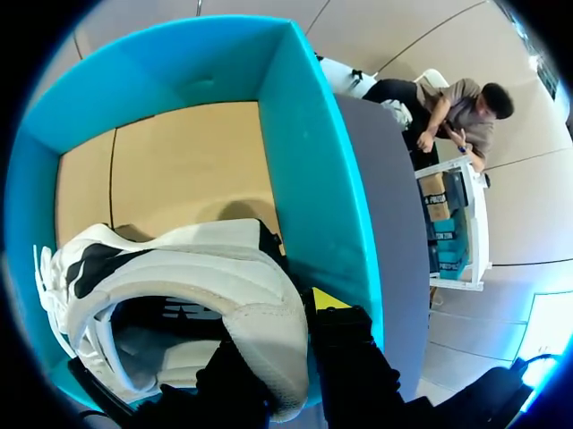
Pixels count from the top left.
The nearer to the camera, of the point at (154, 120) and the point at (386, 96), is the point at (154, 120).
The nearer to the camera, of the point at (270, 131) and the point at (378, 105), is the point at (270, 131).
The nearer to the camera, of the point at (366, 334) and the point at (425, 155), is the point at (366, 334).
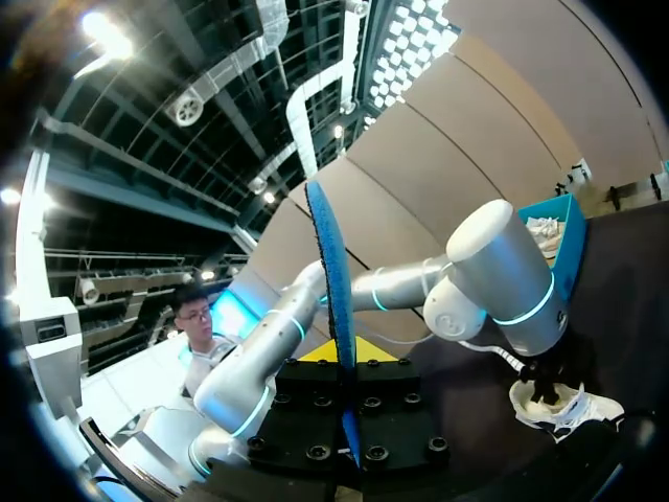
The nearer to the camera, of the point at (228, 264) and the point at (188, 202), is the point at (188, 202).
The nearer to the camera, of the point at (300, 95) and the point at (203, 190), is the point at (300, 95).
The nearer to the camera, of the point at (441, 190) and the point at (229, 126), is the point at (441, 190).
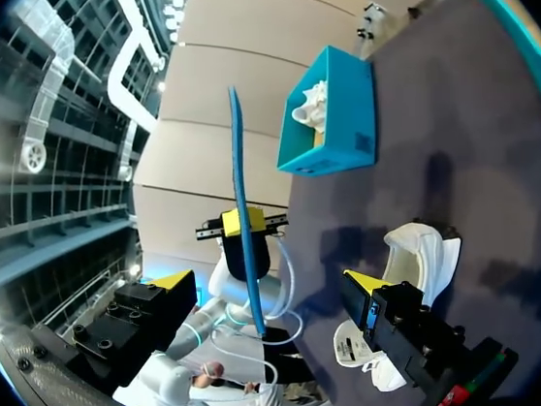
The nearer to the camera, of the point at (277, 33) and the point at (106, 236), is the point at (277, 33).
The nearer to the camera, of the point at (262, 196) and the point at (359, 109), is the point at (359, 109).
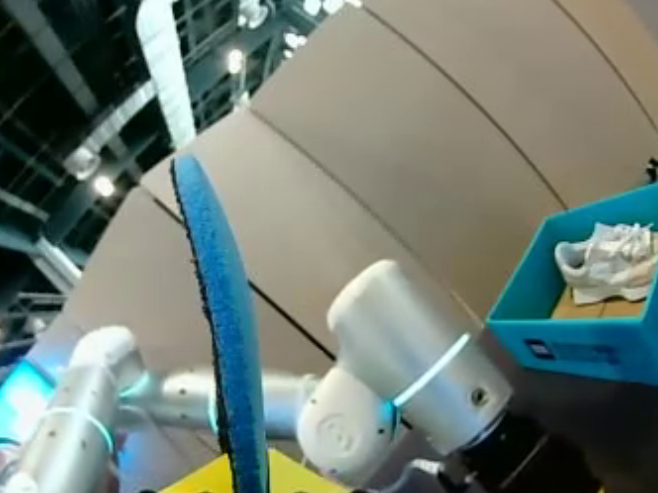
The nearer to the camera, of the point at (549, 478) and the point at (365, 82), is the point at (549, 478).
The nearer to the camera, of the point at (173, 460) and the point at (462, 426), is the point at (462, 426).
